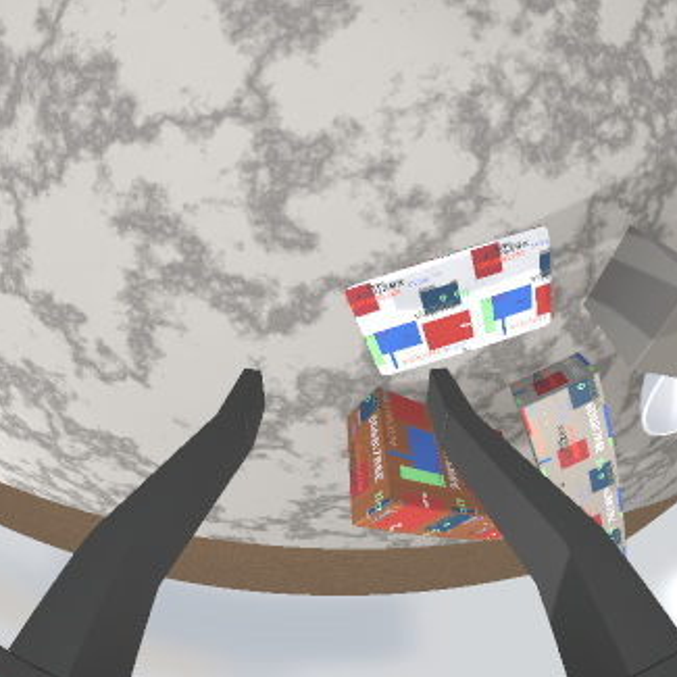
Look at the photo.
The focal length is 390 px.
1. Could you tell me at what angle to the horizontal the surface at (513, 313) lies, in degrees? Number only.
0
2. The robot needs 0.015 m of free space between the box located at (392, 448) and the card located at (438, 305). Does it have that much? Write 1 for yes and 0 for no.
0
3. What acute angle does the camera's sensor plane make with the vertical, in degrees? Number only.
49
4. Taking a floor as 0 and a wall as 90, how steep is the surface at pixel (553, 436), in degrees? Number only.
26
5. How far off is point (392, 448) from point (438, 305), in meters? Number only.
0.065
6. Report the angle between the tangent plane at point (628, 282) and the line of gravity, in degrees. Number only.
0
